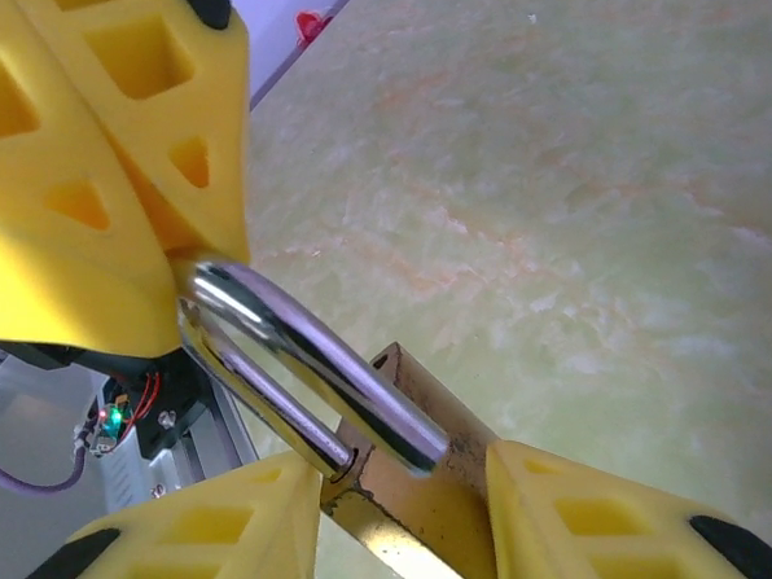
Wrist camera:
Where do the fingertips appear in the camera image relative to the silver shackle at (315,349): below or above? Below
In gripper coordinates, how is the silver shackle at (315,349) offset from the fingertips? Left: 1 cm, up: 4 cm and back: 2 cm
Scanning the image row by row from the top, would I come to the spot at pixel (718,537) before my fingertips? No
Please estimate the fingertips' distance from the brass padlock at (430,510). About 1 cm
